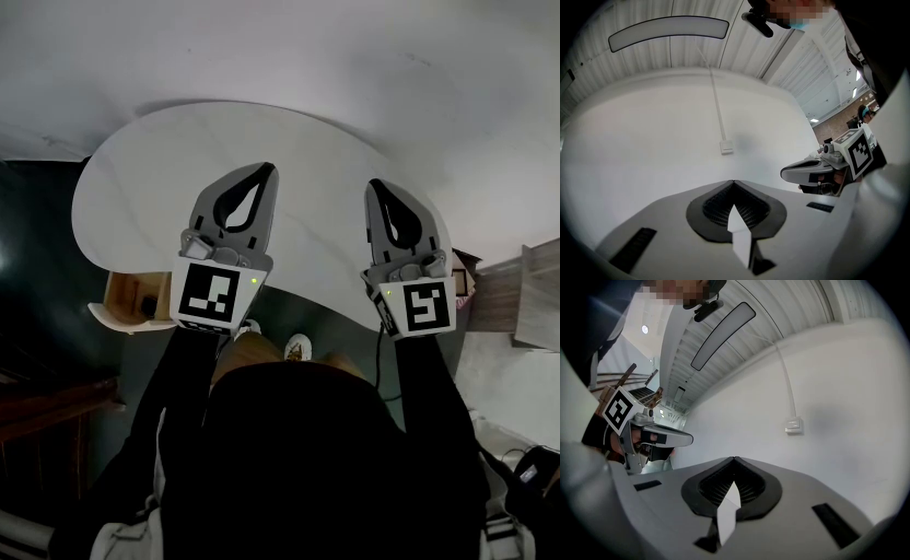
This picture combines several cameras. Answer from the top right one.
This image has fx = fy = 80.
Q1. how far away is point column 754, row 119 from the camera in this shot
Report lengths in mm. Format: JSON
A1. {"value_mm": 788}

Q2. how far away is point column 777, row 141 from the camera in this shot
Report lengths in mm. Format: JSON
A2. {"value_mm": 783}

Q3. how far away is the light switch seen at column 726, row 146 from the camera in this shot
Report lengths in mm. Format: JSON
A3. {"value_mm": 531}

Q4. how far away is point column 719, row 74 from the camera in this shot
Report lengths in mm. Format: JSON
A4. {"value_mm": 933}

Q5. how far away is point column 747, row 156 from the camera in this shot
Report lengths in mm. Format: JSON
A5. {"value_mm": 604}

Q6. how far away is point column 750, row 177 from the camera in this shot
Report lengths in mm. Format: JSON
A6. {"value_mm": 543}

